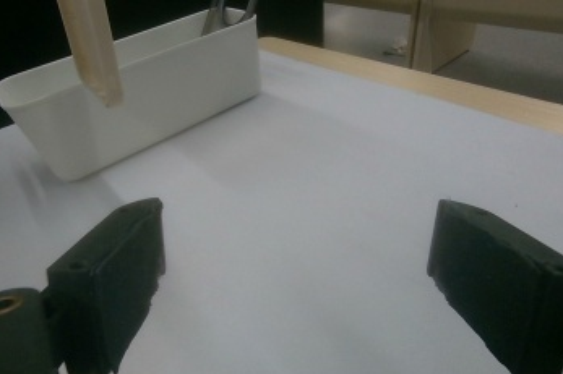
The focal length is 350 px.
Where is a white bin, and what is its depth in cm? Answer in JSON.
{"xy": [148, 88], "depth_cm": 36.1}
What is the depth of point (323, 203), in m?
0.29
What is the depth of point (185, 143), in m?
0.39
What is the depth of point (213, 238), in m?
0.28
